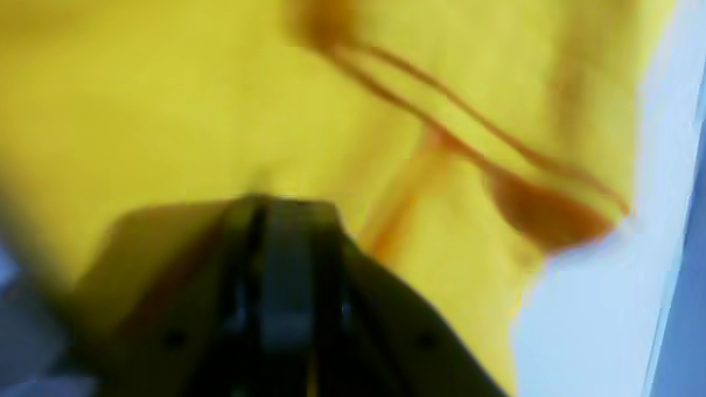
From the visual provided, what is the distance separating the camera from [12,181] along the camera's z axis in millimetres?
86

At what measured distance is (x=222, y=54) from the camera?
0.367ft

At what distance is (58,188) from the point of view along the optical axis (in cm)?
9.3

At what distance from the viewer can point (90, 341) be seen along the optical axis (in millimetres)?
100

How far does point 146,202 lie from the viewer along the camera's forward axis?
0.346 feet

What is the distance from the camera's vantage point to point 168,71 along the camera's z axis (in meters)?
0.105

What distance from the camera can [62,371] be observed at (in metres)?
0.097

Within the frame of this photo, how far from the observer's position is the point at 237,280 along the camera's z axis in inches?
3.75

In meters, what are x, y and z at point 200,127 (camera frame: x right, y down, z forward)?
(-0.027, -0.012, 0.112)

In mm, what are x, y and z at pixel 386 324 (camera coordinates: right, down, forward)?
(4, 17, 84)

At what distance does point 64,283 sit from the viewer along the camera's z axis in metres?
0.095

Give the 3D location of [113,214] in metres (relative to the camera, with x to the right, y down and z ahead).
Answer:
(-0.039, 0.003, 0.101)
